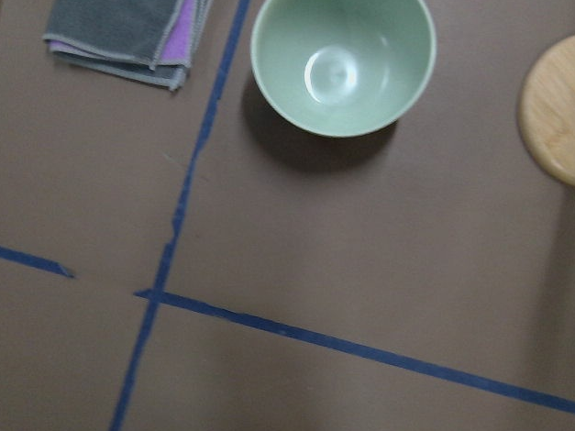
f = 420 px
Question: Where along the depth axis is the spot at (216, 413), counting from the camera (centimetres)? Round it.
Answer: 35 cm.

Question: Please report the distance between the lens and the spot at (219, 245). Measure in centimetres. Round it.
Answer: 36 cm.

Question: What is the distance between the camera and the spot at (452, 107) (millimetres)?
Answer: 358 mm.

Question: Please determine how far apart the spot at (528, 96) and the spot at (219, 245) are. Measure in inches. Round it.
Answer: 11 in.

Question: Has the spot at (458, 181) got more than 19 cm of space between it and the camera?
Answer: Yes.

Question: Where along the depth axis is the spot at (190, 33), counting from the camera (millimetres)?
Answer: 366 mm.

